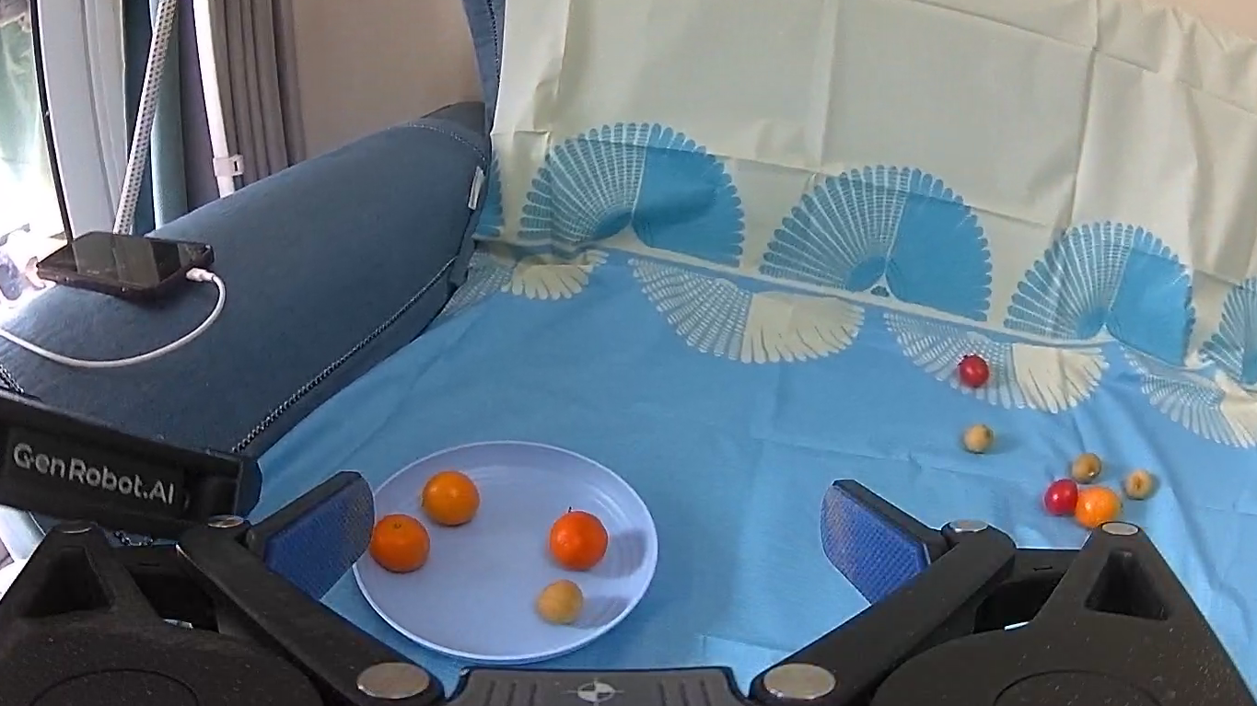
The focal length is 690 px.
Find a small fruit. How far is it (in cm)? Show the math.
Location: (577, 539)
Edges: (557, 519), (599, 561)
Size in pixels = sqrt((599 - 557)^2 + (561 - 519)^2) = 59 px
Physical size: about 3.7 cm
Depth = focal length * physical size / size in pixels = 690 * 3.7 / 59 = 43.3 cm
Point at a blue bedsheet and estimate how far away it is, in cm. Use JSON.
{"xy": [731, 448], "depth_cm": 54.2}
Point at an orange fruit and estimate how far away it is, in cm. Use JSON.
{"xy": [399, 539], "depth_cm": 40.1}
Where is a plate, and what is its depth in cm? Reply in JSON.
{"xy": [470, 606], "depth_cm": 38.9}
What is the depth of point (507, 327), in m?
0.681
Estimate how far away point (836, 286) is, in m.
0.746
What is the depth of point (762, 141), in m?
0.726
